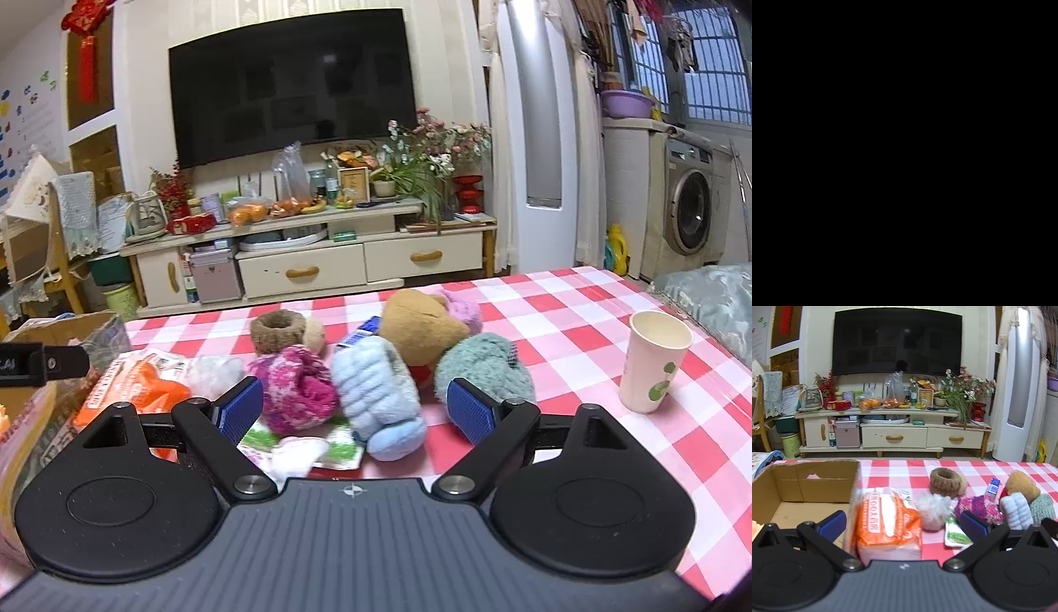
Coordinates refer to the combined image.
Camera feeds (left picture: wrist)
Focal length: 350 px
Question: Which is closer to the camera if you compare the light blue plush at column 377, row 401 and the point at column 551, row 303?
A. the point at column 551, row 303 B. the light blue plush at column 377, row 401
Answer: B. the light blue plush at column 377, row 401

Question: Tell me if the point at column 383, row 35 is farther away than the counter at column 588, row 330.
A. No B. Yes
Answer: B. Yes

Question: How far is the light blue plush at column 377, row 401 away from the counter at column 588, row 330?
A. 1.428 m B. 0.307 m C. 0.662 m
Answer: B. 0.307 m

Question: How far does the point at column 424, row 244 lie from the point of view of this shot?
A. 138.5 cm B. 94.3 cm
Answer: A. 138.5 cm

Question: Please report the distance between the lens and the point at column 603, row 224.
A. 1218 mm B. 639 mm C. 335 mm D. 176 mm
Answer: A. 1218 mm

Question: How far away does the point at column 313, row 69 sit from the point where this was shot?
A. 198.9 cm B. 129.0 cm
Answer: B. 129.0 cm

